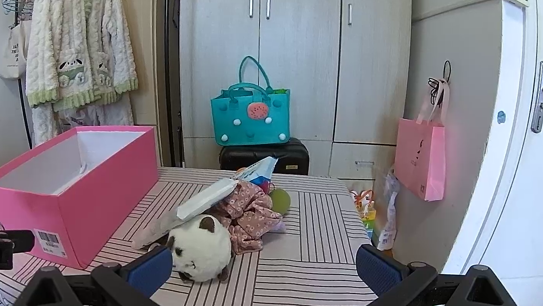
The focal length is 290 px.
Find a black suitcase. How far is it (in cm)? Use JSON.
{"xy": [293, 155], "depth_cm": 110.0}
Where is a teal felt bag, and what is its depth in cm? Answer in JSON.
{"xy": [248, 113], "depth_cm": 104.3}
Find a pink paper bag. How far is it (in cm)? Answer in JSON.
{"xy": [421, 137], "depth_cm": 93.0}
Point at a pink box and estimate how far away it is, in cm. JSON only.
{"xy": [71, 189], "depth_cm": 27.5}
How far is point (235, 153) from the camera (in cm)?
109.5
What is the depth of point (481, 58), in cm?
60.4
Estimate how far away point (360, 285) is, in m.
0.31
